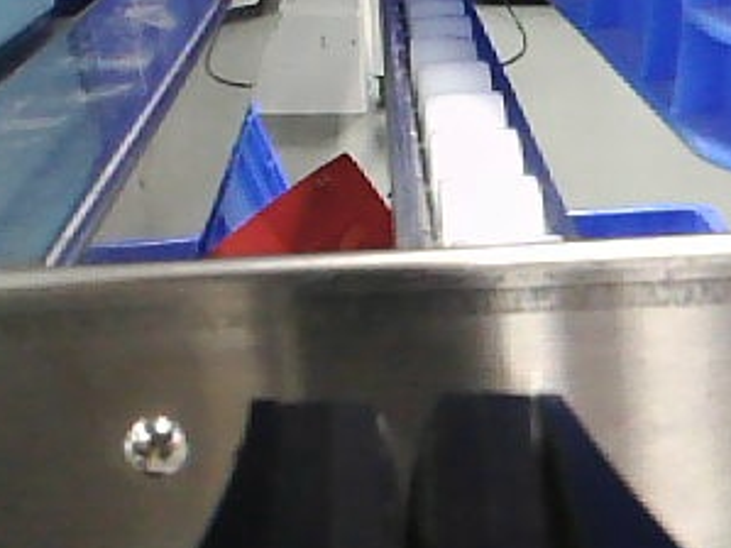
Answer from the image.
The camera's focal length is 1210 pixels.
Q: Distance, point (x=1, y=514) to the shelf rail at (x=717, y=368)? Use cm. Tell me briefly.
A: Point (x=1, y=514) and the shelf rail at (x=717, y=368) are 11.1 cm apart.
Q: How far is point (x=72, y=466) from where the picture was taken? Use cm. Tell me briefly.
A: The depth of point (x=72, y=466) is 18.8 cm.
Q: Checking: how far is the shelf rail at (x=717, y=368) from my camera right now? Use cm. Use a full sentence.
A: Judging by eye, the shelf rail at (x=717, y=368) is 18.6 cm from the camera.
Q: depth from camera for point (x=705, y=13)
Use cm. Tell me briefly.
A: Looking through the camera, point (x=705, y=13) is about 24.3 cm away.
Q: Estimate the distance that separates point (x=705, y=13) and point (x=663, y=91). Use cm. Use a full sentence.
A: Taking depth into account, point (x=705, y=13) and point (x=663, y=91) are 3.4 cm apart.
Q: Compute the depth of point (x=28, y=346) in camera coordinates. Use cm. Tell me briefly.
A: In camera coordinates, point (x=28, y=346) has a depth of 18.4 cm.
